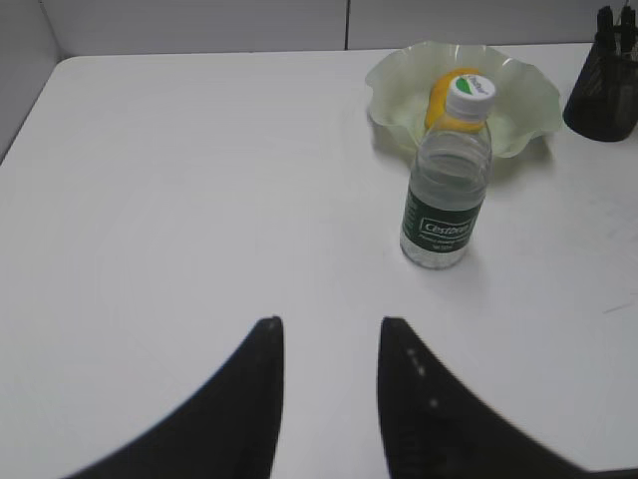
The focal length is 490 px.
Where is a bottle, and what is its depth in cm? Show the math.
Pixel: (453, 165)
Edges: (414, 162), (487, 179)
Span in the image = sqrt((487 - 414)**2 + (179 - 162)**2) = 75 px
True span ~ 5.5 cm
Depth = focal length * true span / span in the image = 490 * 5.5 / 75 = 35.9 cm
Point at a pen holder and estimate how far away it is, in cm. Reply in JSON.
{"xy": [601, 110], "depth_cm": 54.6}
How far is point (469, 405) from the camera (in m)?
0.080
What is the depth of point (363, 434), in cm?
33.8
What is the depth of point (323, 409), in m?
0.348
